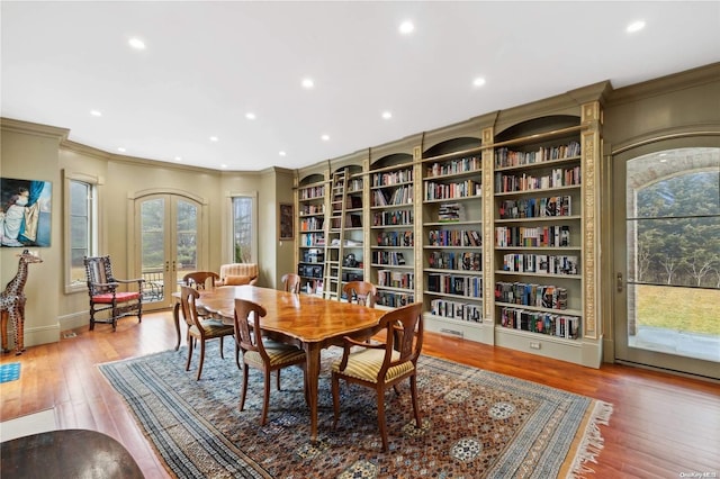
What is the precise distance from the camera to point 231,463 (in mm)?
1946

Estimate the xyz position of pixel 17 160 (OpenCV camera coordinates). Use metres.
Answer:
(-4.33, -1.00, 4.10)

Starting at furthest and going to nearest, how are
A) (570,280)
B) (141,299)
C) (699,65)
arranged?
(141,299)
(570,280)
(699,65)

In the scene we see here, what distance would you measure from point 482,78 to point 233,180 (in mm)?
5676

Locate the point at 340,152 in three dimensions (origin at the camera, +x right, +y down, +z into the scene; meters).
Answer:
(-0.35, -1.57, 5.84)

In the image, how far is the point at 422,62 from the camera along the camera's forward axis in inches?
113

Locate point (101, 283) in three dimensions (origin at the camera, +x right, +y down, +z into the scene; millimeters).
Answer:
(-4101, 706, 5156)

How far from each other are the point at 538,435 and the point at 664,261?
7.96 ft

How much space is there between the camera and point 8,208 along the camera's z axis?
4012 millimetres

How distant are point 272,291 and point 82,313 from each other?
143 inches

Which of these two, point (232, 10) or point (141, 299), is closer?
point (232, 10)

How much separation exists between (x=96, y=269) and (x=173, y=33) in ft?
14.4

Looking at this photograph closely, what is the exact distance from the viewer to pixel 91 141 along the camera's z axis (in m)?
5.00

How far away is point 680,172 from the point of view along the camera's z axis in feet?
10.5

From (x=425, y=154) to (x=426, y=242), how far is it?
1.34 meters

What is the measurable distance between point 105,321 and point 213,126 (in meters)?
3.46

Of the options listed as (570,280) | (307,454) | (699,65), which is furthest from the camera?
(570,280)

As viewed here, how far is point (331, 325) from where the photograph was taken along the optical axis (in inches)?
93.7

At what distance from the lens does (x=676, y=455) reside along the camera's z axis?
2012 mm

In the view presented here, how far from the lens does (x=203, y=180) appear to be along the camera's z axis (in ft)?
22.7

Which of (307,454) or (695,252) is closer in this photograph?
(307,454)

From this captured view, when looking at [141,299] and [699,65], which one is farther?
[141,299]

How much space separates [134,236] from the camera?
599 cm
